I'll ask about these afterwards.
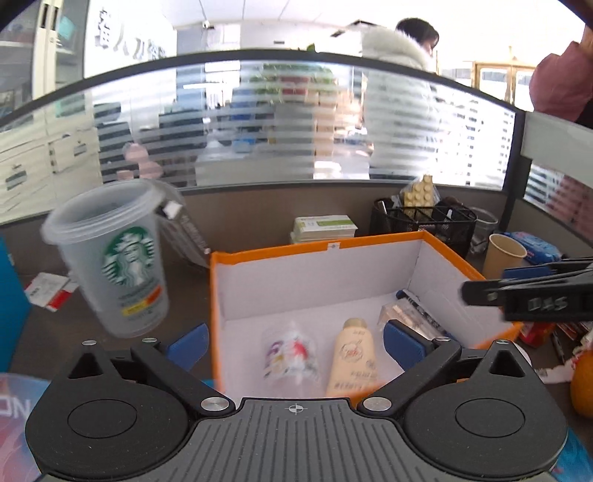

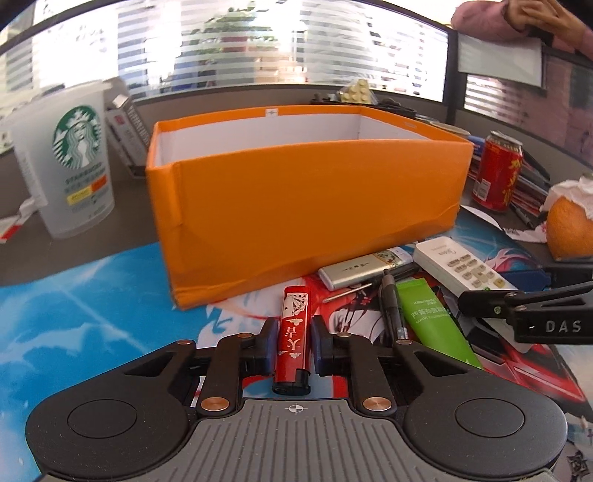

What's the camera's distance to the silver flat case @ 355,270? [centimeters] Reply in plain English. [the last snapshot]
The silver flat case @ 355,270 sits 21.1 cm from the camera.
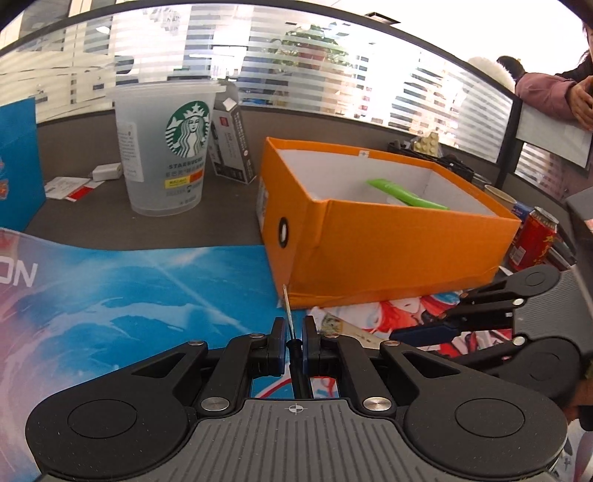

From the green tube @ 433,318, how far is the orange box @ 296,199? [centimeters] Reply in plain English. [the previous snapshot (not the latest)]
Measured in 3D, the distance from the green tube @ 433,318 to the orange box @ 296,199 is 12.1 cm.
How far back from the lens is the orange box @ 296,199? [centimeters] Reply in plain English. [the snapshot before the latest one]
From the look of it, the orange box @ 296,199 is 17.0 cm from the camera.
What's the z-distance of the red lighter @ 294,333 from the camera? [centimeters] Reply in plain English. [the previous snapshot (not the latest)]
Along the camera's viewing axis, the red lighter @ 294,333 is 14.0 cm out.
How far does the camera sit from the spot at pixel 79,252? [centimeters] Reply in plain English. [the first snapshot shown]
Along the camera's viewing axis, the spot at pixel 79,252 is 22.7 cm out.
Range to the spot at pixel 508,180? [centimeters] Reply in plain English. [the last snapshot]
Relative to the camera, the spot at pixel 508,180 sits at a depth of 59.9 cm.
